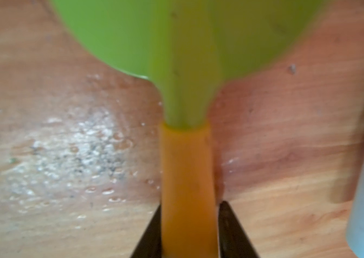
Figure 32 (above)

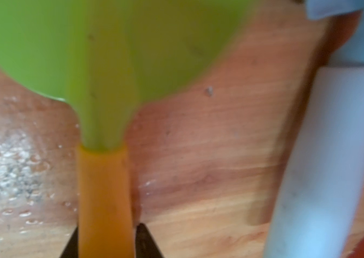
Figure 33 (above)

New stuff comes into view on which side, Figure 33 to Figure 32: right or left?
Left
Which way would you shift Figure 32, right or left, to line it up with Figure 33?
Left
